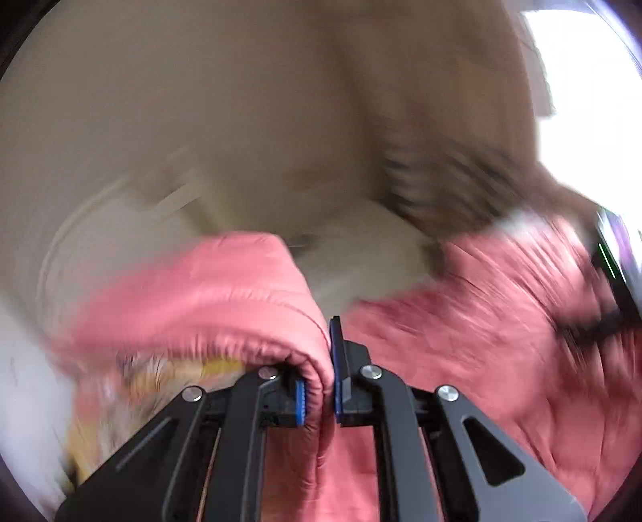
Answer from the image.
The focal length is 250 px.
Camera distance of the spot at pixel (362, 139)?
(a) 19.7in (b) 63.3in (c) 113.7in (d) 35.3in
(d) 35.3in
whats closer to the camera the spot at pixel (404, 361) or the spot at pixel (354, 205)
(a) the spot at pixel (354, 205) (b) the spot at pixel (404, 361)
(b) the spot at pixel (404, 361)
What's the camera's distance to the spot at pixel (509, 150)?
(a) 8.6in (b) 4.9in (c) 15.2in (d) 2.8in
(c) 15.2in
Say how far the spot at pixel (269, 64) is from the spot at pixel (404, 361).
(a) 38.8in (b) 26.5in
(a) 38.8in
What distance is the spot at pixel (239, 204) from the camera at?
(a) 35.9in (b) 21.0in
(a) 35.9in
please estimate depth for the spot at pixel (269, 64)
(a) 16.2in (b) 9.9in (c) 26.7in
(c) 26.7in
Is the spot at pixel (378, 419) more than 3in from where the picture was taken?
(a) Yes (b) No
(b) No
